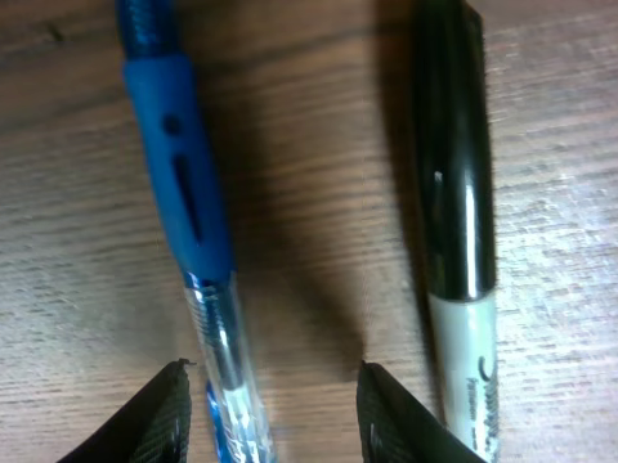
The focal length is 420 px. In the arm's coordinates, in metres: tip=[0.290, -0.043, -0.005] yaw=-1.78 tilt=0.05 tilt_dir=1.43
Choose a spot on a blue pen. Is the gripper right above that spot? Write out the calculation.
Blue pen: at (157, 72)
Where the gripper would land: (276, 360)
Error right in the picture ~ -0.019 m
Error up in the picture ~ 0.066 m
Picture right, in the arm's axes = (cos(yaw), sin(yaw)) = (cos(-1.78), sin(-1.78)) = (-0.208, -0.978)
Picture up, in the arm's axes = (-sin(yaw), cos(yaw)) = (0.978, -0.208)
Move = error right * picture right + error up * picture up = -0.019 * (-0.208, -0.978) + 0.066 * (0.978, -0.208) = (0.069, 0.005) m
New position = tip + move = (0.290, -0.043) + (0.069, 0.005) = (0.359, -0.038) m
Distance to move = sqrt(0.069**2 + 0.005**2) = 0.069 m
Lined up (within 0.02 m)? 0.069 >= 0.02, so no
